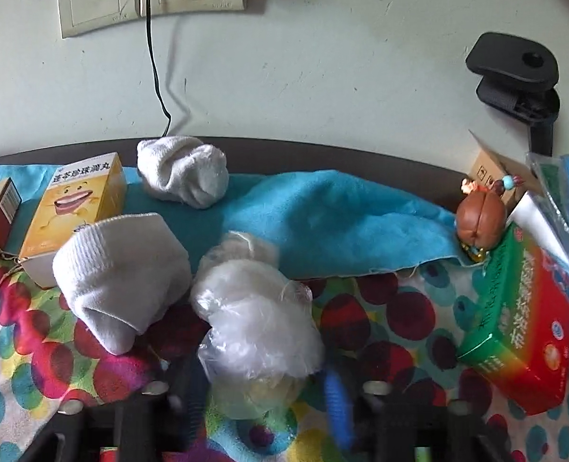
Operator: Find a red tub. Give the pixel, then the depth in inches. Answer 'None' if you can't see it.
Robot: None
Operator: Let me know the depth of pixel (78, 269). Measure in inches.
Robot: 3.4
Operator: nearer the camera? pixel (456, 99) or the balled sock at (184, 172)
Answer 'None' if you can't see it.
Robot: balled sock at (184, 172)
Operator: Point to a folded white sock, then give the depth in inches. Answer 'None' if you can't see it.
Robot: (120, 278), 3.6 in
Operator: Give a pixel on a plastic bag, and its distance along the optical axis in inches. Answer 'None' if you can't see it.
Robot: (257, 321), 3.6 in
